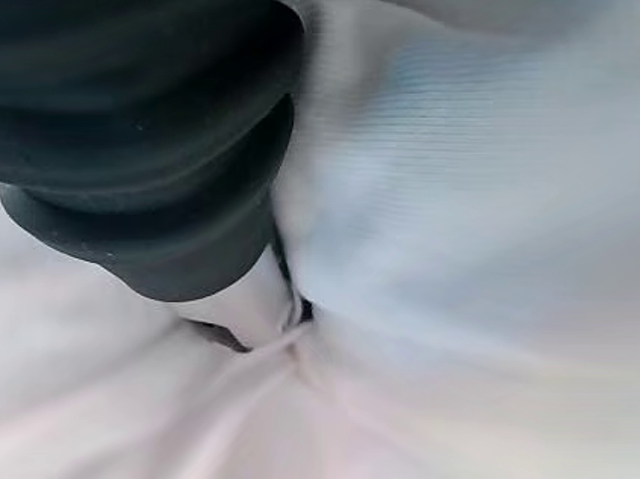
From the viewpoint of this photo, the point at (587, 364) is 80 mm away.
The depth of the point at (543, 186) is 71 mm.
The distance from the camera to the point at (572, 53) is 65 mm.
